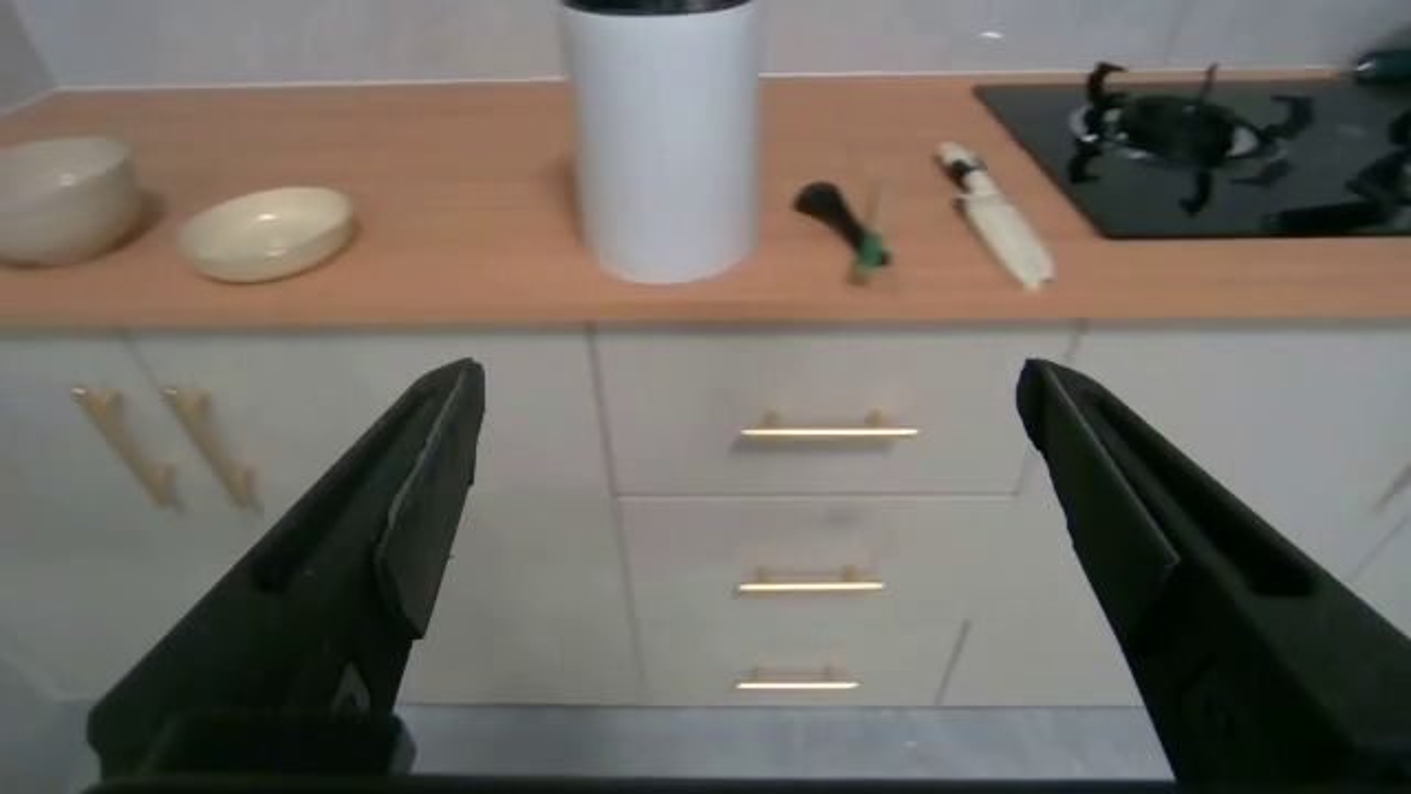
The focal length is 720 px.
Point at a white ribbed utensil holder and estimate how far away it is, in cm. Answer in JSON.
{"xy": [662, 131], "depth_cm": 46.4}
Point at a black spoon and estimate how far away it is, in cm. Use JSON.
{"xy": [827, 206], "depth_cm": 60.2}
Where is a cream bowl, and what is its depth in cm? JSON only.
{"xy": [58, 195], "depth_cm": 53.7}
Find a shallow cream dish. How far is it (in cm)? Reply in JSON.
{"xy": [270, 230], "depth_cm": 62.1}
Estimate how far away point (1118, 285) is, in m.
0.541
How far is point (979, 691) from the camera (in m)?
0.928
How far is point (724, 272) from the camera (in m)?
0.547
